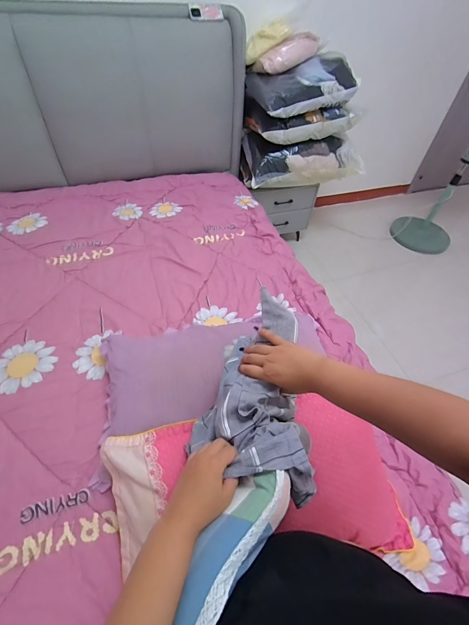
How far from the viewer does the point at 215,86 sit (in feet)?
4.807

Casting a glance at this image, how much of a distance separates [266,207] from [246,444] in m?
1.609

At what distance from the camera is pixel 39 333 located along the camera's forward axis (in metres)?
0.979

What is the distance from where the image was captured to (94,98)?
54.04 inches

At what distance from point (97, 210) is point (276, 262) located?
852mm

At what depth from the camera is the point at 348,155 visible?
5.621 ft

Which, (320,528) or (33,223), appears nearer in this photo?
(320,528)

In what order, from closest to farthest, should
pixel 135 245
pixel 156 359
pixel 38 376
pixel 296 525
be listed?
pixel 296 525
pixel 156 359
pixel 38 376
pixel 135 245

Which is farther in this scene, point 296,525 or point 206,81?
point 206,81

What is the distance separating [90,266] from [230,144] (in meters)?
1.004

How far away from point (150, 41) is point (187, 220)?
766mm

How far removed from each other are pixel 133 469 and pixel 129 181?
1.426m

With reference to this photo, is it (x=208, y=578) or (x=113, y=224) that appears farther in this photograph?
(x=113, y=224)

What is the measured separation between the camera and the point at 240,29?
1.335 metres

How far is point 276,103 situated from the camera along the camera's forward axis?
1.376 metres

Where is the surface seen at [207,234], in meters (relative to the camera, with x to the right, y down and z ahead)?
(-0.120, -0.352, 1.372)

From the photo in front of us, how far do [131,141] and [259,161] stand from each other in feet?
2.143

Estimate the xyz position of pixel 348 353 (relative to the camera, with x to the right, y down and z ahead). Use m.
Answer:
(0.368, 0.133, 0.987)

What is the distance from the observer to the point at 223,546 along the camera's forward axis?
35.6 centimetres

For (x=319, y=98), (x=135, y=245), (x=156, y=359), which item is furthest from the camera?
(x=319, y=98)

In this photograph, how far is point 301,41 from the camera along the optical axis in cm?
135.1

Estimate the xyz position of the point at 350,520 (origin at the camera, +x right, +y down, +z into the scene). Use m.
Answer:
(0.239, 0.428, 0.627)

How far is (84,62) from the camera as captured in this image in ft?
4.217
